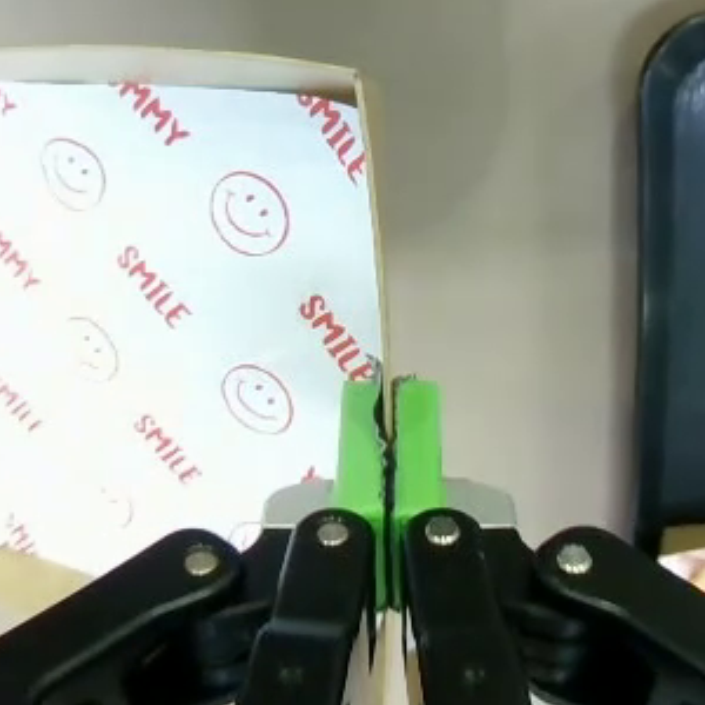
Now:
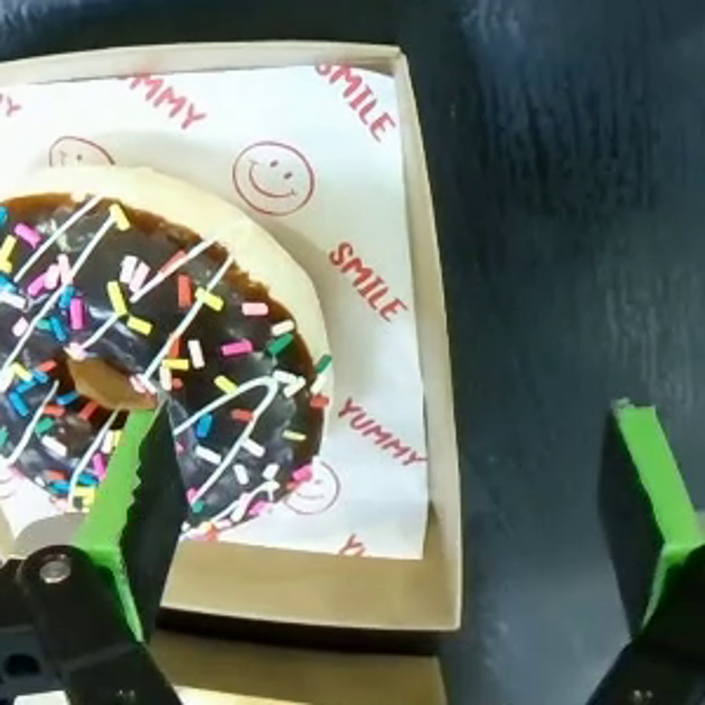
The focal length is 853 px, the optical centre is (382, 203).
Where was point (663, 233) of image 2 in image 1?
out of view
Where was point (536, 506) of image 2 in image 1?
out of view
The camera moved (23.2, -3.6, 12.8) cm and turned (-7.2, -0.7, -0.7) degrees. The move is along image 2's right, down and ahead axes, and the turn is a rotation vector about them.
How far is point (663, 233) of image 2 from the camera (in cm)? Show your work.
In image 1: out of view, so can't triangulate
Estimated depth ~ 17.9 cm
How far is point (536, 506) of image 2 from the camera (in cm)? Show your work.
In image 1: out of view, so can't triangulate
Estimated depth ~ 21.7 cm
